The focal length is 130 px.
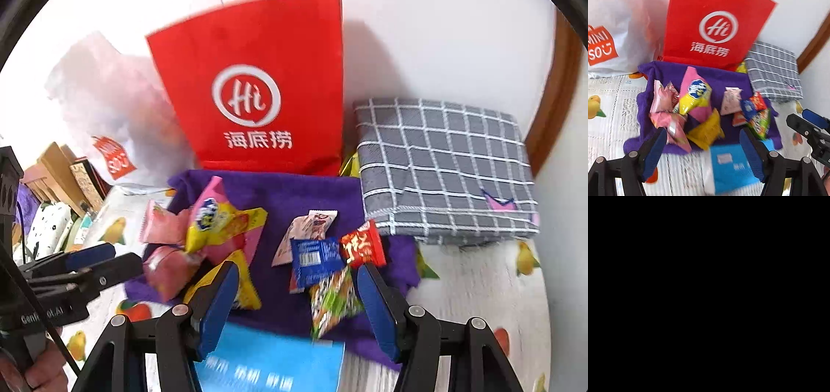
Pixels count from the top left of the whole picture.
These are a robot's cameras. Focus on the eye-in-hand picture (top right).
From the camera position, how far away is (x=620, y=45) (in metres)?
0.19

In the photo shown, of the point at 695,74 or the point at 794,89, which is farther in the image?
the point at 794,89

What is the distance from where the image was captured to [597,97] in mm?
212

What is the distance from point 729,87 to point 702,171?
241mm

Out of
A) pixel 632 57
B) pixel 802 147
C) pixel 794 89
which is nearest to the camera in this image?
pixel 632 57

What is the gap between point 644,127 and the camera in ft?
0.66

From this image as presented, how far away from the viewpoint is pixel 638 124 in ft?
0.74

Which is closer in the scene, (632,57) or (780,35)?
(632,57)

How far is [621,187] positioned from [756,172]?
0.24 metres

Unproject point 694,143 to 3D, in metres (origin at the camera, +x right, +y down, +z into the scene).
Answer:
(-0.026, 0.084, 0.216)

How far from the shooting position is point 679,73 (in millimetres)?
314

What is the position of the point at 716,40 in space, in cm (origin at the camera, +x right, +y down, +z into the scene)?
(1.9, -13.5, 27.4)

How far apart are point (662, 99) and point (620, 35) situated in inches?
6.02

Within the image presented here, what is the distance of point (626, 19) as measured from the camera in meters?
0.15

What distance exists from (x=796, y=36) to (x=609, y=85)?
0.72m

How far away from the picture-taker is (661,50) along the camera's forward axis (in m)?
0.33

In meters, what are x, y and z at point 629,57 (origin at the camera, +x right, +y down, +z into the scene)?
(-0.176, -0.091, 0.224)

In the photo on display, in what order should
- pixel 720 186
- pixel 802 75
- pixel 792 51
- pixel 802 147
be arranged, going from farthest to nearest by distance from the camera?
pixel 802 75
pixel 792 51
pixel 802 147
pixel 720 186

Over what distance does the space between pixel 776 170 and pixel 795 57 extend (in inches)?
28.31

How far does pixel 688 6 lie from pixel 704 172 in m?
0.33

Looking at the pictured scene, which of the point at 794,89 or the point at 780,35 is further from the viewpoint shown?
the point at 794,89

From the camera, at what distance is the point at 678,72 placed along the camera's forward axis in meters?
0.31

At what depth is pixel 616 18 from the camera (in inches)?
5.39
